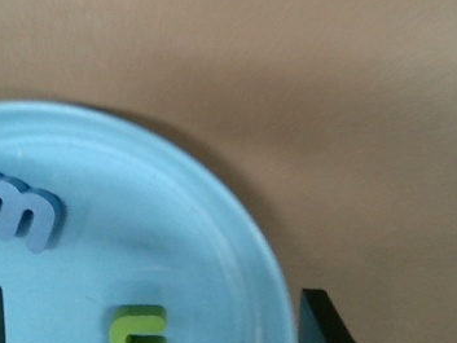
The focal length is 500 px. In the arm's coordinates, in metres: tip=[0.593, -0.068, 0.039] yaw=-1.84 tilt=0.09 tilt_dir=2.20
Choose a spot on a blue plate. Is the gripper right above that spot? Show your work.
Blue plate: pixel (154, 199)
Going straight down, the gripper lands at: (164, 258)
Offset right in the picture ≈ -0.003 m
Offset up in the picture ≈ 0.026 m
Picture right, in the arm's axes = (cos(yaw), sin(yaw)) = (cos(-1.84), sin(-1.84)) = (-0.266, -0.964)
Picture up, in the arm's axes = (-sin(yaw), cos(yaw)) = (0.964, -0.266)
Move = offset right × picture right + offset up × picture up = -0.003 × (-0.266, -0.964) + 0.026 × (0.964, -0.266) = (0.026, -0.004) m
Goal = tip + move = (0.593, -0.068) + (0.026, -0.004) = (0.619, -0.072) m
Distance to move = √(0.026² + (-0.004)²) = 0.026 m
Lined up (within 0.02 m)? 0.026 ≥ 0.02, so no
